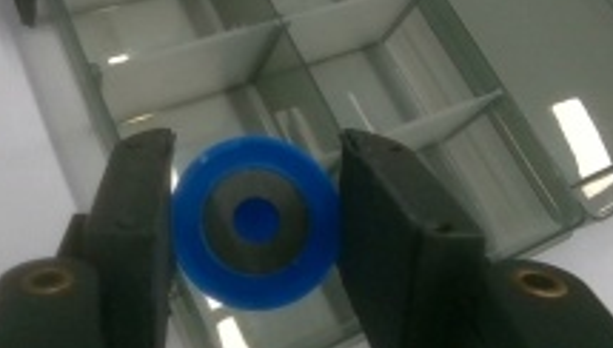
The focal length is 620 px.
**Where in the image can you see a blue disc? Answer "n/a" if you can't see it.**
<255, 221>

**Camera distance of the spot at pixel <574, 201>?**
approx. 21.8 centimeters

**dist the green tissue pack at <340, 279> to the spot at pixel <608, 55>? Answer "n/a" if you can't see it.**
n/a

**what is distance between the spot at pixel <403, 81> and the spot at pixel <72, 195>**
approx. 14.0 centimeters

